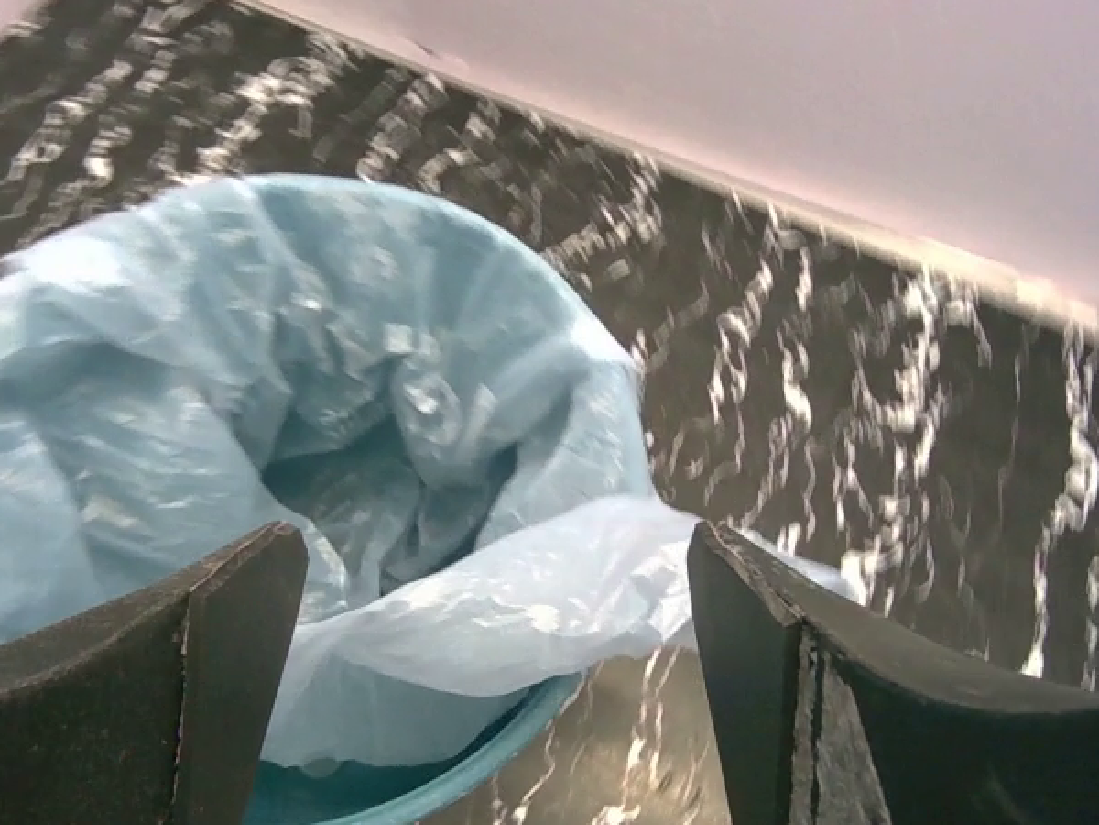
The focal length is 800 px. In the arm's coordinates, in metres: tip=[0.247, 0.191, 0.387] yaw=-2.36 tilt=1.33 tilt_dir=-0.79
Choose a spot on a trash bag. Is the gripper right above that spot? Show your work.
Trash bag: at (290, 349)
Where the gripper would land: (497, 630)
Gap right in the picture ≈ -0.095 m
Gap up in the picture ≈ 0.143 m
Picture right, in the arm's axes = (cos(yaw), sin(yaw)) = (cos(-2.36), sin(-2.36)) = (-0.710, -0.704)
Picture up, in the arm's axes = (-sin(yaw), cos(yaw)) = (0.704, -0.710)
Move = gap right · picture right + gap up · picture up = -0.095 · (-0.710, -0.704) + 0.143 · (0.704, -0.710) = (0.168, -0.035) m
Goal = tip + move = (0.247, 0.191) + (0.168, -0.035) = (0.415, 0.156) m
Length of the move = √(0.168² + (-0.035)²) = 0.172 m
Lined up (within 0.02 m)? 0.172 ≥ 0.02, so no
